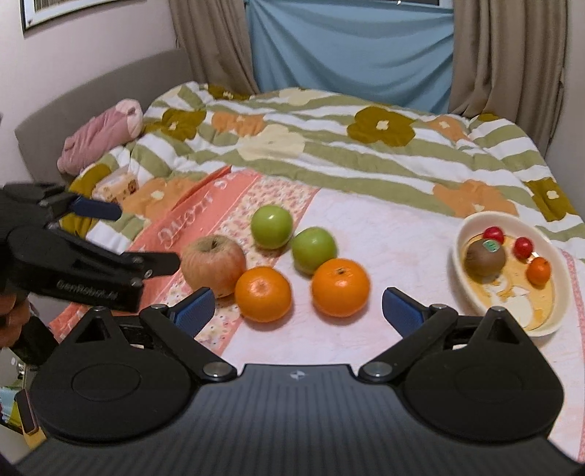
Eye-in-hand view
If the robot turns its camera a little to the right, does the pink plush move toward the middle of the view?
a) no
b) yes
a
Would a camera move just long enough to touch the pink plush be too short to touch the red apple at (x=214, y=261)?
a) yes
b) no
b
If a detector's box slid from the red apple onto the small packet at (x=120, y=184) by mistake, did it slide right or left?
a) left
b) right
a
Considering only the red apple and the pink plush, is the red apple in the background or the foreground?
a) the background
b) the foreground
b
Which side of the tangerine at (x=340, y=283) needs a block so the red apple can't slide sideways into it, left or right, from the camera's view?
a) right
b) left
b
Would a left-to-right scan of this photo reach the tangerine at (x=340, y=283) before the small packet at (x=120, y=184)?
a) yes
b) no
b
